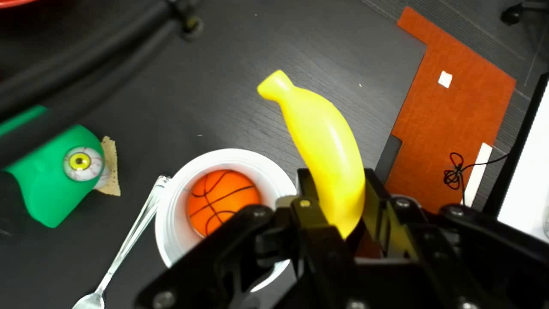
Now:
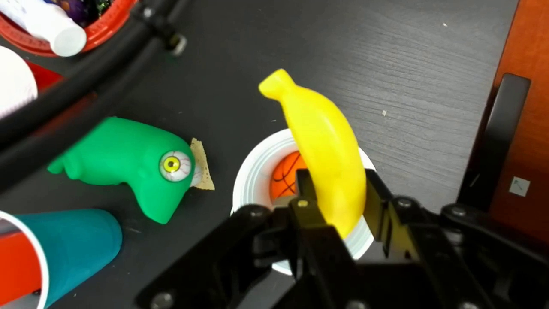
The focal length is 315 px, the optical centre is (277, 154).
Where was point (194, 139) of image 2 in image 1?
[106, 137]
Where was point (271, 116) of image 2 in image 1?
[198, 130]
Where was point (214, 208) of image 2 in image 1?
[116, 216]
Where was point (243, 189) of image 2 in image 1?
[169, 201]
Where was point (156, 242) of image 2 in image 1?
[31, 248]
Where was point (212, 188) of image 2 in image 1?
[118, 193]
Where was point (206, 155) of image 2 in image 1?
[117, 157]
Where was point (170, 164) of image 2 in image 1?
[77, 160]
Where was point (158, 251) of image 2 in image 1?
[32, 259]
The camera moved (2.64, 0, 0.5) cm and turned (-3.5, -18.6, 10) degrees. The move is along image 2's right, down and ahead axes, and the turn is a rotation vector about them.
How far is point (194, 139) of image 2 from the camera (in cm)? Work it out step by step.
Same point in image 1: (106, 137)
Lens distortion: small
Without the rotation = (106, 137) rotated by (3.5, 18.6, -10) degrees = (220, 139)
Shift in x = 220 - 194 = 26 px
Pixels from centre = 220 - 277 = -57 px
Depth = (focal length * move right - pixels from centre * move ahead) / shift = (315 * 2.64 - (-57) * 0.5) / 26 = (831.6 - (-28.5)) / 26 = 860.1 / 26 = 33.1 cm
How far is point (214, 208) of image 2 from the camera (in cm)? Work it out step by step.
Same point in image 1: (116, 216)
Lens distortion: small
Without the rotation = (116, 216) rotated by (3.5, 18.6, -10) degrees = (240, 207)
Shift in x = 240 - 214 = 26 px
Pixels from centre = 240 - 277 = -37 px
Depth = (focal length * move right - pixels from centre * move ahead) / shift = (315 * 2.64 - (-37) * 0.5) / 26 = (831.6 - (-18.5)) / 26 = 850.1 / 26 = 32.7 cm
